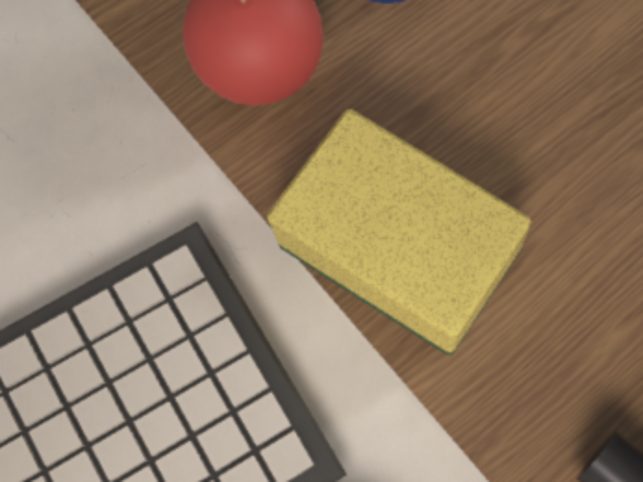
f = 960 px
> Is the spot at pixel (484,147) further away from the camera than the spot at pixel (458,291)?
yes
> Is the spot at pixel (139,405) further away from the camera than the spot at pixel (390,25)?
no
> Depth to the sponge located at (399,230), please. (Unit: meters)
~0.397 metres
> distance camera the spot at pixel (297,241)
(Unit: meters)
~0.407 metres
